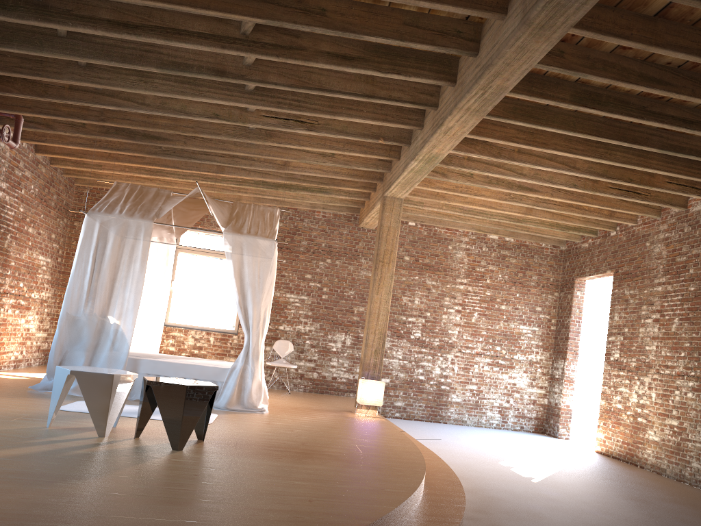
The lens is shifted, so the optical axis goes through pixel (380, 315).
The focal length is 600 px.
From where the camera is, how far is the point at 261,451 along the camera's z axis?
4870 millimetres

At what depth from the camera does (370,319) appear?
336 inches

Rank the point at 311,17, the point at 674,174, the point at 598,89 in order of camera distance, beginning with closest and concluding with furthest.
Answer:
the point at 311,17, the point at 598,89, the point at 674,174

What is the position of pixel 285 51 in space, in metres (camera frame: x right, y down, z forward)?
(-0.82, -2.25, 5.14)

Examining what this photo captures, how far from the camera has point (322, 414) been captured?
793cm

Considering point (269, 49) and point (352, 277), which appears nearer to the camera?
point (269, 49)

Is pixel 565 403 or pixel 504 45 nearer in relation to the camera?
pixel 504 45

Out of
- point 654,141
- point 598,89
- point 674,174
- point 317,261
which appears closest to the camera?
point 598,89

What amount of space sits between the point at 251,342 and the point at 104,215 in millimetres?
2260

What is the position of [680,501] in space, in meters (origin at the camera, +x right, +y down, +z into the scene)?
(3.27, 2.02, 6.56)

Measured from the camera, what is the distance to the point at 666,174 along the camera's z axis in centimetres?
715

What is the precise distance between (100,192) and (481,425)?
318 inches

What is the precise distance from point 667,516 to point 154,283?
23.7 ft

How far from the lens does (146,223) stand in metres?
7.15

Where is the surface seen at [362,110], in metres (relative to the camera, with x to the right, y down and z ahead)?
(-0.20, -2.18, 6.45)

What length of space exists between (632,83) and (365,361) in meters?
4.88

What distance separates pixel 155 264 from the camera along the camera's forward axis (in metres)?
8.88

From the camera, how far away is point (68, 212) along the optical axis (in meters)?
10.2

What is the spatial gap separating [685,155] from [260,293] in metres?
5.04

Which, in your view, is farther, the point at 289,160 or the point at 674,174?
the point at 289,160

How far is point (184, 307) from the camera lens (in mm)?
10691

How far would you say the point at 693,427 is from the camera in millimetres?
7760

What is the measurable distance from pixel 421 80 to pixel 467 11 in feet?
3.84
